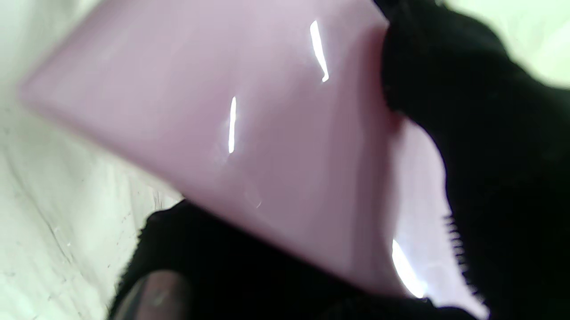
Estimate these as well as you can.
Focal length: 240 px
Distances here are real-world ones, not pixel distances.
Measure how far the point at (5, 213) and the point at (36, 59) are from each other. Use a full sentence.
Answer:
The distance from the point at (5, 213) to the point at (36, 59) is 11.2 cm.
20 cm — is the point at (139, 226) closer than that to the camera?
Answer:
no
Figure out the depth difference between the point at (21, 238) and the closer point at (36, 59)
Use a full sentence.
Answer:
How much farther the point at (21, 238) is than the point at (36, 59) from the camera: 3.5 cm.
